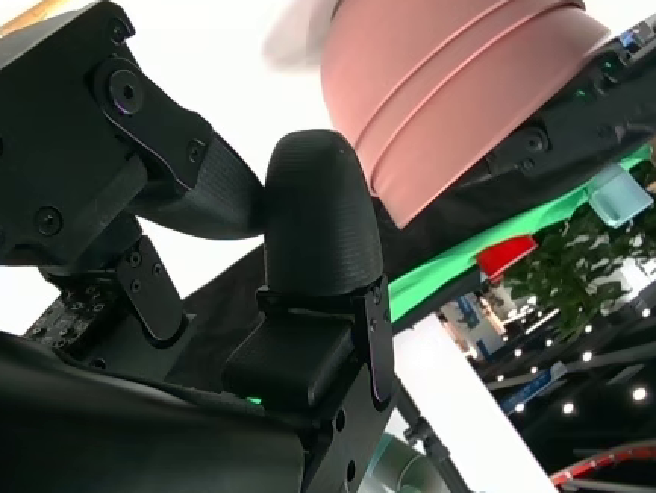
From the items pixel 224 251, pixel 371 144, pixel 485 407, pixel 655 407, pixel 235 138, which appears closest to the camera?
pixel 371 144

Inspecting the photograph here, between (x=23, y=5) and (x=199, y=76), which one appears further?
(x=199, y=76)

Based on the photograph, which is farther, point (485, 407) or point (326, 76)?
point (485, 407)

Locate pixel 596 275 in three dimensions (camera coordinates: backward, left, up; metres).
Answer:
(-3.263, -1.451, -0.158)

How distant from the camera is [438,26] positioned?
0.248m

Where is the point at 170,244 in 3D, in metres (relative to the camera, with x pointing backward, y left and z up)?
(-0.437, 0.116, 0.001)

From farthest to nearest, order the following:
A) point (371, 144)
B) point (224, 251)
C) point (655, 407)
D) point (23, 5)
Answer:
point (655, 407) > point (224, 251) > point (371, 144) > point (23, 5)

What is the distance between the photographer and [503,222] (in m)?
0.900

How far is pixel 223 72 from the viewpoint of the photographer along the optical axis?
0.272m

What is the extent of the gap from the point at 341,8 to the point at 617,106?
5.02 inches

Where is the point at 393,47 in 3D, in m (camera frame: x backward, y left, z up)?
(-0.258, -0.027, 0.084)

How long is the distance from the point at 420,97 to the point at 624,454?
14.236 feet

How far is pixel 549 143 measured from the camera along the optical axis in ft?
0.846

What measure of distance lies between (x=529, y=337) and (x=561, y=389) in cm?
47.7

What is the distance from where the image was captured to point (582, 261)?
3192 mm

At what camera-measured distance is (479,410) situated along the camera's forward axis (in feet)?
5.985

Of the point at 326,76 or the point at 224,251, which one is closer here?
the point at 326,76

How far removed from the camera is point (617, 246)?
3.205m

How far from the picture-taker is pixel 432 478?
3.745 feet

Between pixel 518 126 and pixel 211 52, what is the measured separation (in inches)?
5.27

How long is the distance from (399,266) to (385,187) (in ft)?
1.997

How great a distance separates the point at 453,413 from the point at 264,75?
1.685m

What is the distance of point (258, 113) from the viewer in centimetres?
33.2
